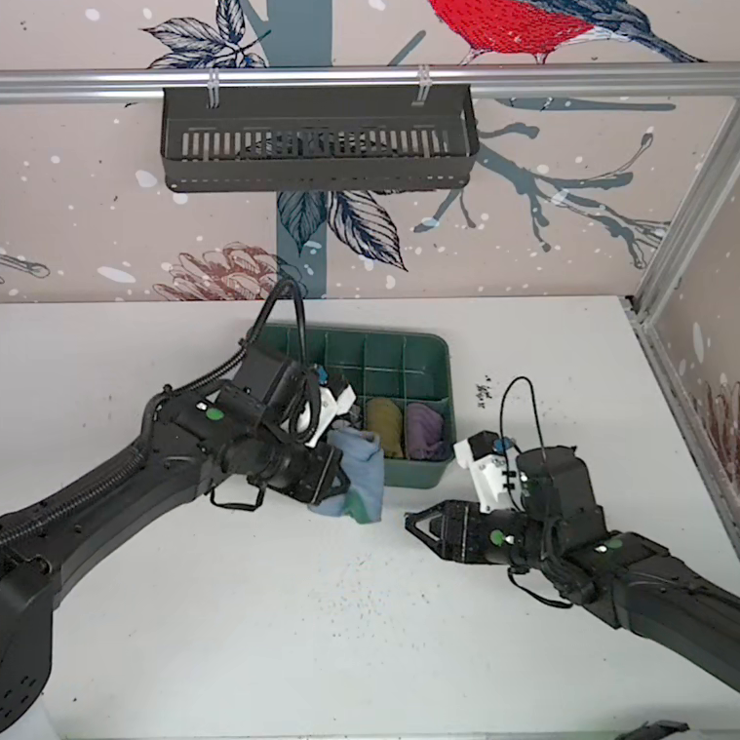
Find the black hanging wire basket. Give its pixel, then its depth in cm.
(253, 137), 107.5 cm
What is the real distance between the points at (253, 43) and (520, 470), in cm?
64.4
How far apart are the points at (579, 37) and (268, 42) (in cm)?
40.7
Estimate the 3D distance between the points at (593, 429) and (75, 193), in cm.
87.1
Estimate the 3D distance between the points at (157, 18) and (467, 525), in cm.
72.8
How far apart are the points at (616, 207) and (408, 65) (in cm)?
43.3
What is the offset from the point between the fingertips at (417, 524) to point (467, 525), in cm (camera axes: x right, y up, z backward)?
3.2, 2.2, 10.2
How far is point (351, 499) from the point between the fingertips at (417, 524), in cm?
11.0
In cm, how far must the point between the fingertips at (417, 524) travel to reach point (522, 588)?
14.7
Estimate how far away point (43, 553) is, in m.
0.470
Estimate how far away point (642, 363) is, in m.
1.153
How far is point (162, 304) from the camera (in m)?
1.252
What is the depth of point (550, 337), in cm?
119.3
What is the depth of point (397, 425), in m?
0.992
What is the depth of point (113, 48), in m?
0.933
